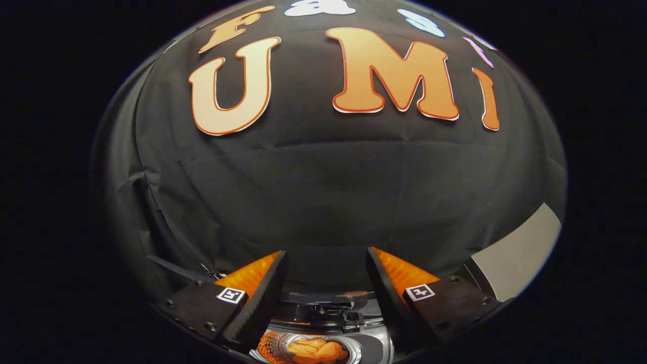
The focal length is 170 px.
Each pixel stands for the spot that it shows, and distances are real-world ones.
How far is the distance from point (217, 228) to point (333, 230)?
478mm

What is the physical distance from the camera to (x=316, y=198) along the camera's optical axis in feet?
1.545

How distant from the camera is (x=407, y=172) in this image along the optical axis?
1.412ft

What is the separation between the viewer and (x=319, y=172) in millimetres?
437

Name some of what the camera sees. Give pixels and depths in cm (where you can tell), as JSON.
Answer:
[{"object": "black cloth wall", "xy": [323, 177], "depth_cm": 44.3}, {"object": "washing machine", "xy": [328, 316]}, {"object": "grey flat panel", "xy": [520, 253]}]

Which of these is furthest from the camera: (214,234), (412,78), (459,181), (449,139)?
(214,234)

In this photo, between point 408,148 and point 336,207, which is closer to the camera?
point 408,148

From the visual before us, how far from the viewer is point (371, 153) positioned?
1.350ft

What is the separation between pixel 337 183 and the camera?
17.70 inches

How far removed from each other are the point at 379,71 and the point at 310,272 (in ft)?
2.768

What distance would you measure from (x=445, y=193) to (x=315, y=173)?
0.433 meters

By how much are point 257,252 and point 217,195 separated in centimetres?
30.6

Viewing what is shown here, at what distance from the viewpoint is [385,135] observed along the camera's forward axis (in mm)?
390

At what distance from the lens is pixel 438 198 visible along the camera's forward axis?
46.5 centimetres

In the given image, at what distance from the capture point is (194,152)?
1.362 feet

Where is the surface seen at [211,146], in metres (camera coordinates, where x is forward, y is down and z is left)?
(0.409, -0.150, 0.366)

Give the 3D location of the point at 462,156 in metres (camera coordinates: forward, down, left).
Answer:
(0.404, -0.123, -0.446)

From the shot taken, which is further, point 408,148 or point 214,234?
point 214,234
